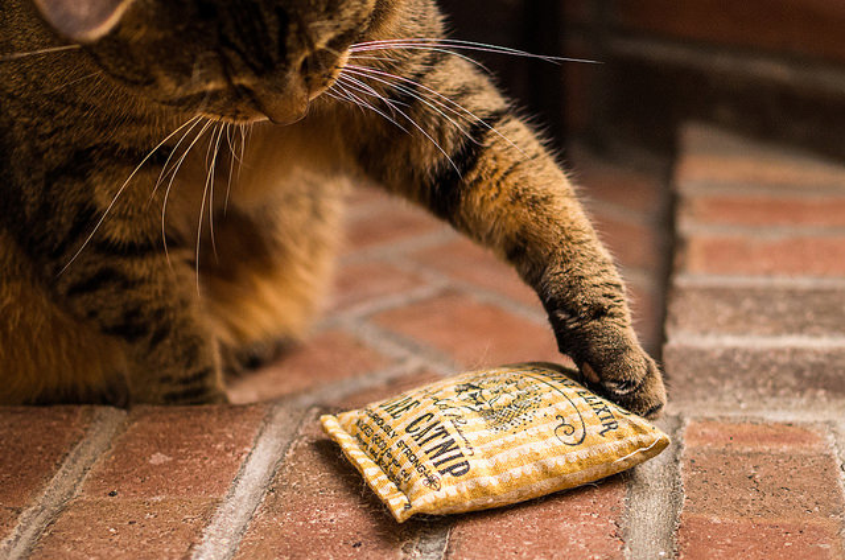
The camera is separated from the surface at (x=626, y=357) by 48 cm.
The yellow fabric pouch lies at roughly 44 cm from the camera.
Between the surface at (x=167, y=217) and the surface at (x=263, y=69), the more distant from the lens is the surface at (x=167, y=217).
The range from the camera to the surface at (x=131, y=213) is 51 cm.
